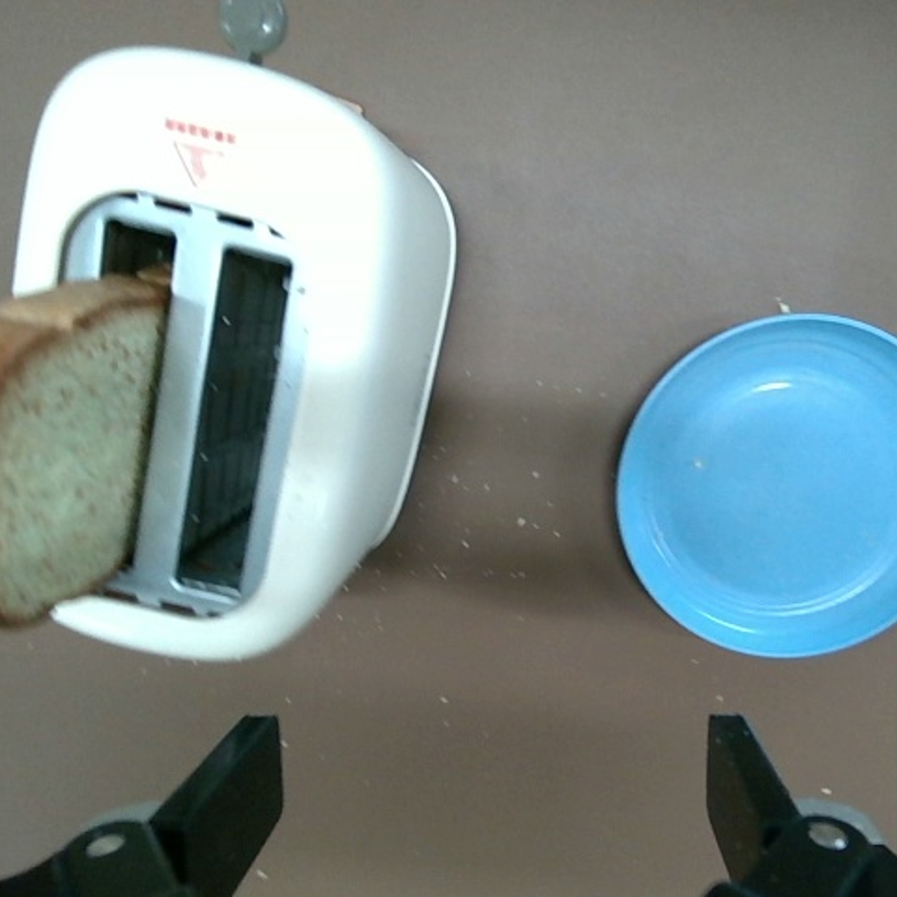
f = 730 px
Question: Relative to the fingertips, is the blue plate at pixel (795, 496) or the brown crusted bread slice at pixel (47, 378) nearer?
Answer: The brown crusted bread slice

Question: Could you work out how far sideways the hand must move to line up with the toaster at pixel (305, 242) in millimetres? No need to be exact.
Answer: Left 71 mm

Question: What's the z-distance of the toaster from the camera in millimetres? No need to be exact.
Answer: Approximately 247 mm

